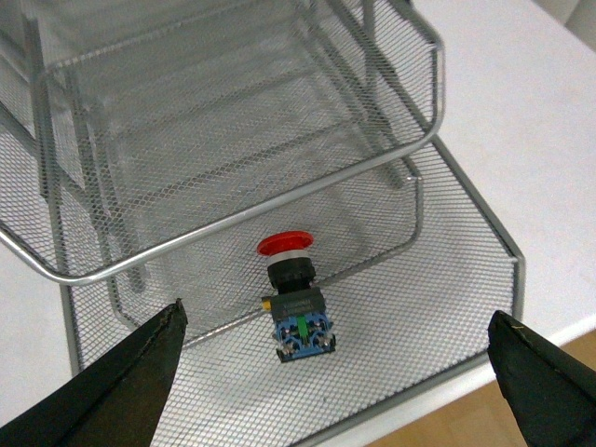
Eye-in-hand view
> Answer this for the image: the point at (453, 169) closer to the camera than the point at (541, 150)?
Yes
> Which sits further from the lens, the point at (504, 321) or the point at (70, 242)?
The point at (70, 242)
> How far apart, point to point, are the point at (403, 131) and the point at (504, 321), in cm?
16.3 centimetres
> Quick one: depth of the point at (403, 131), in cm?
23.2 centimetres
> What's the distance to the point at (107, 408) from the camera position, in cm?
6.8 centimetres
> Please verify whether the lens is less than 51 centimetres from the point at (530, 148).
Yes
